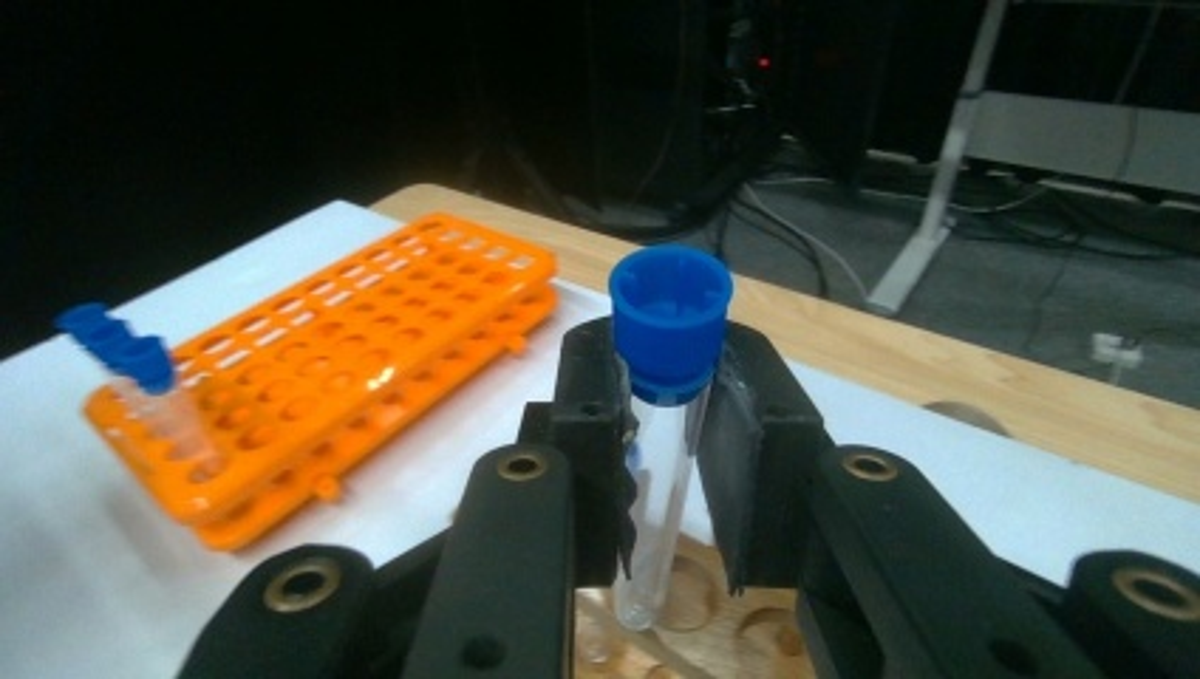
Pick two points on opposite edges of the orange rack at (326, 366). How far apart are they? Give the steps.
Real span ~ 23.7 cm
Edge pixels: (143, 484), (554, 262)
Span in pixels = sqrt((554 - 143)**2 + (484 - 262)**2) = 467 px
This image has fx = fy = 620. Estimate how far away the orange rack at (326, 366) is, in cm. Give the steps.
Distance from the camera = focal length * real span / span in pixels = 620 * 23.7 / 467 = 31.5 cm
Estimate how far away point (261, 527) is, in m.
0.282
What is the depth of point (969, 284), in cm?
143.7
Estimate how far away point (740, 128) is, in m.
1.804
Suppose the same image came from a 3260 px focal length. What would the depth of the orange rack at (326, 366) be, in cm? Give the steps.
Distance from the camera = focal length * real span / span in pixels = 3260 * 23.7 / 467 = 165.4 cm
